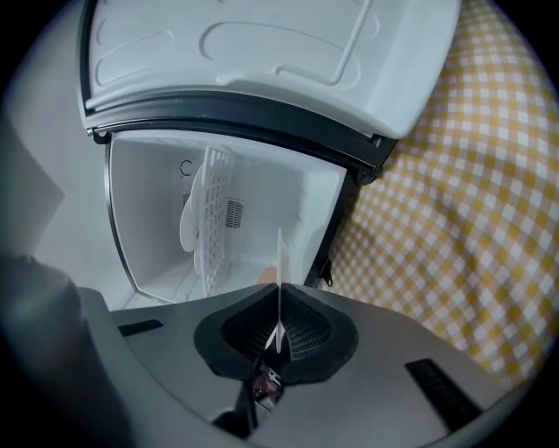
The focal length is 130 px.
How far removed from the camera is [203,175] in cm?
19.6

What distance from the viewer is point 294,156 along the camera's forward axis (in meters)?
0.173

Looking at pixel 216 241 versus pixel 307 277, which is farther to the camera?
pixel 216 241

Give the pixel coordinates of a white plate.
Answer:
(279, 258)

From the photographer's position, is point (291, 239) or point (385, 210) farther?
point (291, 239)

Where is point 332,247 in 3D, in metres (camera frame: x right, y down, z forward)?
(0.112, 0.058, 0.271)

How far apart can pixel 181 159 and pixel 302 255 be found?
0.423 m

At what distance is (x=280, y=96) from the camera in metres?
0.088

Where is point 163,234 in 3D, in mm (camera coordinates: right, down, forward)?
(-367, 43, 337)

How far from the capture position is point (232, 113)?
9.8 cm

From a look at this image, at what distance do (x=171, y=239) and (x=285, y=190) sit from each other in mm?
410

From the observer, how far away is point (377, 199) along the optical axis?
169 millimetres

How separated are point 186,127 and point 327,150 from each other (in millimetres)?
159

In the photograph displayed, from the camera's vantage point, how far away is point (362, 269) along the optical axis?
0.584 ft

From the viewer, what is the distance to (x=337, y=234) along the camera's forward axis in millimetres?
260

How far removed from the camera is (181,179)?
34.0cm

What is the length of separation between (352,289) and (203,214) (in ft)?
0.960
